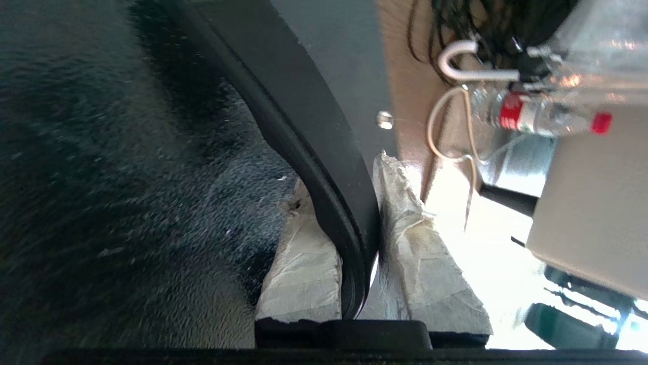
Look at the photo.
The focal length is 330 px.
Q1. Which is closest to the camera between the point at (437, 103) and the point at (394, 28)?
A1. The point at (394, 28)

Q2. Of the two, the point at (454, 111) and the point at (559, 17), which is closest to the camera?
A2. The point at (559, 17)

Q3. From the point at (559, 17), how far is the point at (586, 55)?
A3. 60 millimeters

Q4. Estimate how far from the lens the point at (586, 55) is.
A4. 413 millimeters

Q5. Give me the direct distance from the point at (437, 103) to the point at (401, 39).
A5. 171 millimeters

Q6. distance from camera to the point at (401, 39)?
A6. 486 millimeters

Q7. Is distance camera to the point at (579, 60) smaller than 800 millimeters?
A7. Yes

